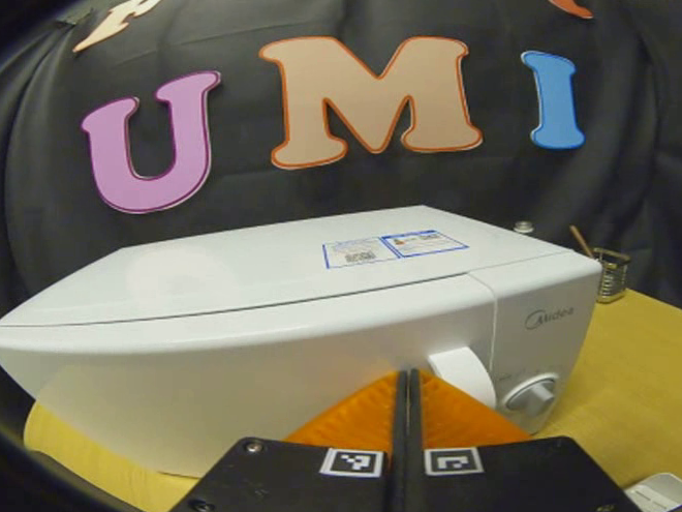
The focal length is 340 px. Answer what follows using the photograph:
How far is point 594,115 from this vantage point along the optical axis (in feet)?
1.69

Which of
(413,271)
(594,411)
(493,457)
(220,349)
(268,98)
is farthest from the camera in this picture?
(268,98)

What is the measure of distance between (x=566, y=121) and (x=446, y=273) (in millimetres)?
651

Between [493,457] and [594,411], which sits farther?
[594,411]

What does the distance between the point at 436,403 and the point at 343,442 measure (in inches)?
1.52

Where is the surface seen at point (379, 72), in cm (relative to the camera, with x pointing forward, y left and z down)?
(48.0, -4.9, -35.3)

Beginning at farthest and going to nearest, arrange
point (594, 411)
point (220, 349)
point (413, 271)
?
point (594, 411) → point (413, 271) → point (220, 349)

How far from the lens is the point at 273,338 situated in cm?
11.9

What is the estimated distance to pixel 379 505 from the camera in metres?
0.05

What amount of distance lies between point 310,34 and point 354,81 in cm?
13.3

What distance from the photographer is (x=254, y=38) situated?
0.44 m

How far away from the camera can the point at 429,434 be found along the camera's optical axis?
8.5 cm

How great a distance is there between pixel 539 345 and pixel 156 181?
0.61 m

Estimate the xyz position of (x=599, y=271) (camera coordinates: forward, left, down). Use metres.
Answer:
(0.143, -0.144, 0.010)

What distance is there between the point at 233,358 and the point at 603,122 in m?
0.83

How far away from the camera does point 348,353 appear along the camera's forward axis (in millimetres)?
126

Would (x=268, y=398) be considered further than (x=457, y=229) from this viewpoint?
No

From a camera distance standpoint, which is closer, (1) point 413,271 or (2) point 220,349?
(2) point 220,349

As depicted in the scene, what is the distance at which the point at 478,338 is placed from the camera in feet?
0.45

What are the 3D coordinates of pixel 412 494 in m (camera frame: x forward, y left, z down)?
(0.055, -0.012, 0.062)

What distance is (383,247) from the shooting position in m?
0.21

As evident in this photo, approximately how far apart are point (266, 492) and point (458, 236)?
0.21 meters

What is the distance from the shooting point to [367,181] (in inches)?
21.73
